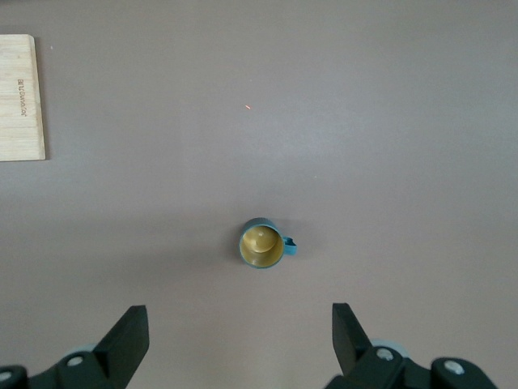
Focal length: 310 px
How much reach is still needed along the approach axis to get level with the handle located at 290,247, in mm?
399
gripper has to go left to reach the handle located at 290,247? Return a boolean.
false
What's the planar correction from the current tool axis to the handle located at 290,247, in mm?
right 68, down 81
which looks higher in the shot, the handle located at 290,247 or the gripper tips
the handle located at 290,247
